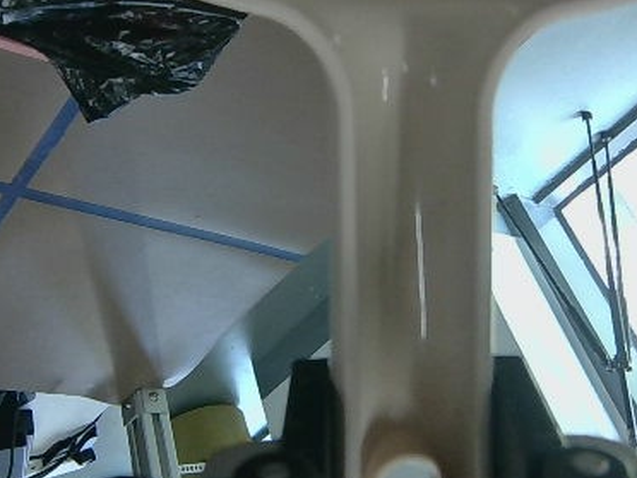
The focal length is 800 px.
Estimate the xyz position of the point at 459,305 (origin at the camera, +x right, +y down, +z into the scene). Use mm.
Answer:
(27, 13, 150)

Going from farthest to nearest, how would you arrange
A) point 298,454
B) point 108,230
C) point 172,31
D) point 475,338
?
point 108,230, point 172,31, point 475,338, point 298,454

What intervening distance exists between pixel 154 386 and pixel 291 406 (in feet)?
2.183

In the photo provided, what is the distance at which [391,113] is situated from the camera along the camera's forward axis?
15.5 cm

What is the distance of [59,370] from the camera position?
0.702 metres

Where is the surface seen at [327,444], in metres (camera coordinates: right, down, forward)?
(0.002, 0.033, 0.130)

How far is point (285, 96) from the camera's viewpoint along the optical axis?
1.674 ft

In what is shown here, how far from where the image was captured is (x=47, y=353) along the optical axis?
0.673 metres

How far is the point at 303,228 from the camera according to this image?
0.631m

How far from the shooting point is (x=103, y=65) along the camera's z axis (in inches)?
12.99

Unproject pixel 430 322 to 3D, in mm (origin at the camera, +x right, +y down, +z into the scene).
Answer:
(21, 16, 153)

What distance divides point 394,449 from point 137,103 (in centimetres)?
37.3

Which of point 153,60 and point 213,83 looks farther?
point 213,83

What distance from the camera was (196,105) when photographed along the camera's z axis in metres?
0.496

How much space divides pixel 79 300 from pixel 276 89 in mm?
243

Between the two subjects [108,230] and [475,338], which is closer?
[475,338]

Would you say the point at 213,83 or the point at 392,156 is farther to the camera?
the point at 213,83

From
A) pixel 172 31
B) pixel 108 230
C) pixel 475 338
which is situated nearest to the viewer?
pixel 475 338

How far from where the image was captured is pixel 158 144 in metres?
0.514

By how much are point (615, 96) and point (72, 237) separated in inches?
63.41

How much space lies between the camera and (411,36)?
0.157 m

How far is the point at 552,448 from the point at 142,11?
25.6cm
